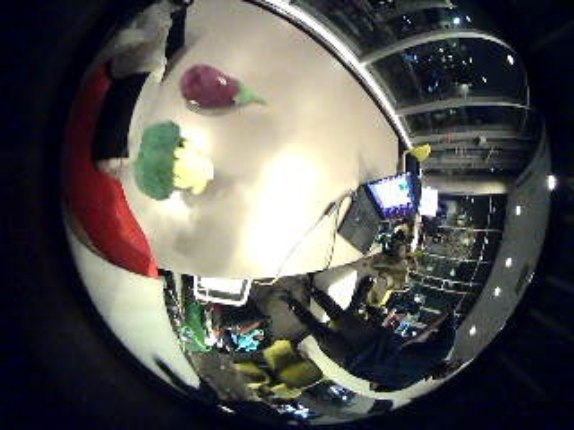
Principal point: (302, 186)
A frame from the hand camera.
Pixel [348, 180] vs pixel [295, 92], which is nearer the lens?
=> pixel [295, 92]
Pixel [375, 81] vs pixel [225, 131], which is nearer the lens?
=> pixel [225, 131]
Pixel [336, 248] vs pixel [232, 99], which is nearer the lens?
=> pixel [232, 99]
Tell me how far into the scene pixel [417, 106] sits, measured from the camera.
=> ~172.7 centimeters
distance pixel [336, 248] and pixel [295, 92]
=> ~61.1 centimeters
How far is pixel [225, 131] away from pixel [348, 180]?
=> ~48.3 centimeters
